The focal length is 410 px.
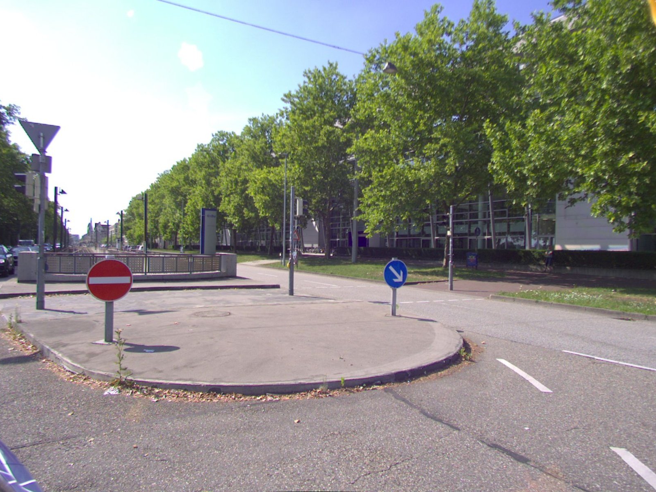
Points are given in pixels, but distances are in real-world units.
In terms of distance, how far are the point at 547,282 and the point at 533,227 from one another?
23301 mm

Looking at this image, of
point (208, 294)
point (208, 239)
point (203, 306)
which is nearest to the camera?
point (203, 306)

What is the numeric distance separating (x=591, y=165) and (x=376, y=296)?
859cm

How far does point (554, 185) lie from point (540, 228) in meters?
29.1

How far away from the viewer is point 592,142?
16100 millimetres

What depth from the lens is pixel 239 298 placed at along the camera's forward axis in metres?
12.4

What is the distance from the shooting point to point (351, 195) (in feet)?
126

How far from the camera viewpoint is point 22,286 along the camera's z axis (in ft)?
45.8

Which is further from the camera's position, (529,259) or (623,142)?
(529,259)

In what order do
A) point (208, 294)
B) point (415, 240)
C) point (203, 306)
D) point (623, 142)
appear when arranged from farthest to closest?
point (415, 240)
point (623, 142)
point (208, 294)
point (203, 306)

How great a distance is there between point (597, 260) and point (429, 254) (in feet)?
45.9

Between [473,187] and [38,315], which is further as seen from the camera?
[473,187]

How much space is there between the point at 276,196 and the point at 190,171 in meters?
32.4

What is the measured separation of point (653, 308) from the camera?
11702 millimetres

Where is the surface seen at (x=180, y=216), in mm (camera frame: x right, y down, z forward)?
(-25477, -4937, 69904)

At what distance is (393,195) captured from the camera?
26930 millimetres

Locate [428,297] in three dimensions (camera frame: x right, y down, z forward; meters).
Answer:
(3.59, 1.81, 14.77)

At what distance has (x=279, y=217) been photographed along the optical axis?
40.6m

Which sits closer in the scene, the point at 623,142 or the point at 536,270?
the point at 623,142

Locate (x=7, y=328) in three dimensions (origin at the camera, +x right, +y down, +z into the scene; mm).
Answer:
(-5799, 1444, 7258)

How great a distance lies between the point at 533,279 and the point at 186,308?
20043 mm

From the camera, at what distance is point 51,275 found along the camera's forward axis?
1475 centimetres

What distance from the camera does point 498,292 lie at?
17412 millimetres
